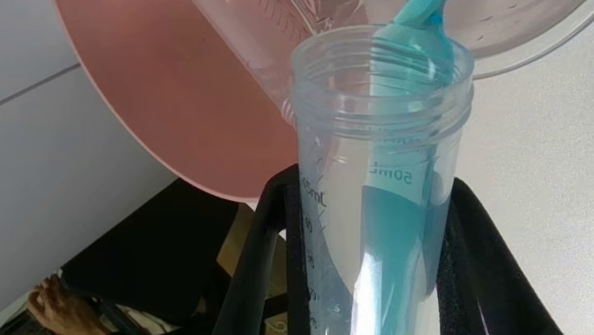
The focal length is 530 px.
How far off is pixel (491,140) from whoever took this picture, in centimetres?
23.2 centimetres.
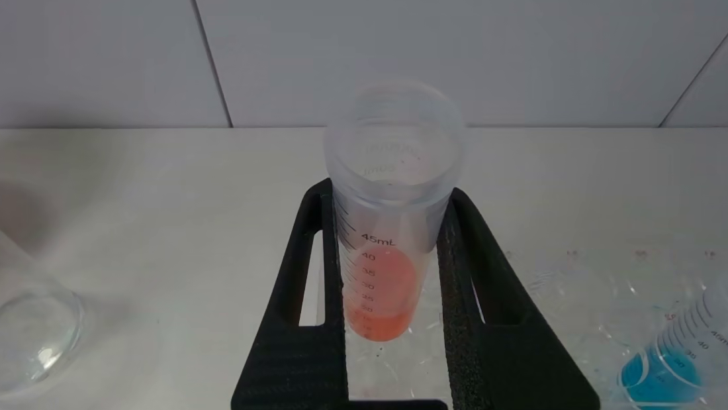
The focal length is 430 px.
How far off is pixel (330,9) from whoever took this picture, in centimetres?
30.8 centimetres.
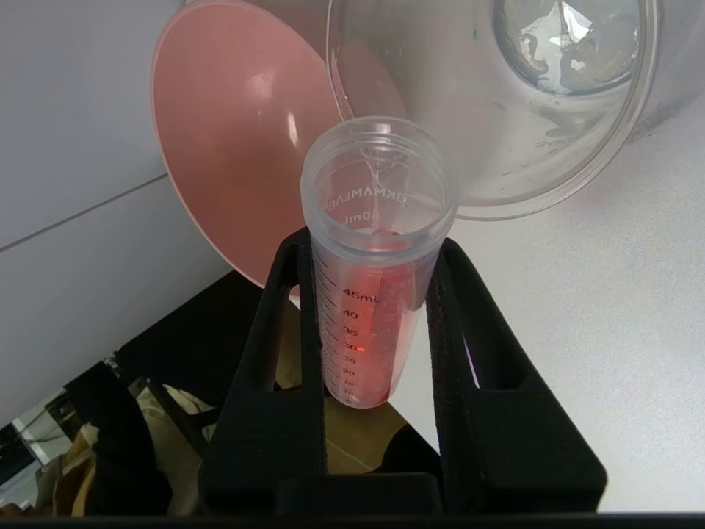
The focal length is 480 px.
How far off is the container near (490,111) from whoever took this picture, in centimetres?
22.4 centimetres.
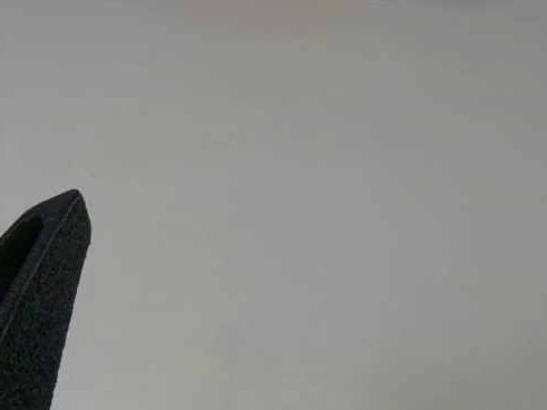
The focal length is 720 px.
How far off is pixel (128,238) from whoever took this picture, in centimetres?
30.4 centimetres.
